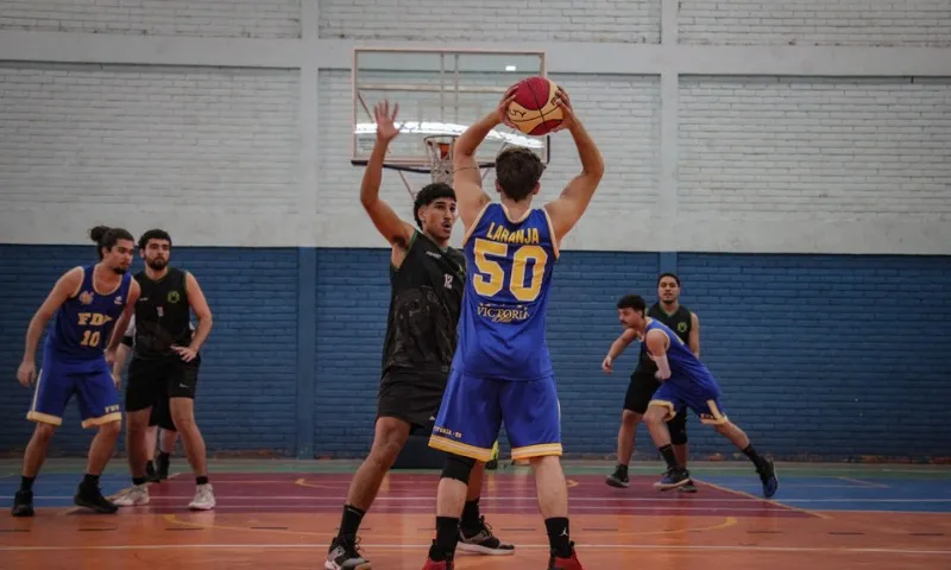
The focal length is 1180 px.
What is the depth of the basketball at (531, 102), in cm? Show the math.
Endpoints: (535, 76), (535, 136)
Physical span ≈ 28.7 cm
Apparent span = 136 - 76 = 60 px
Distance from the camera = focal length * physical span / apparent span = 1180 * 28.7 / 60 = 564.4 cm
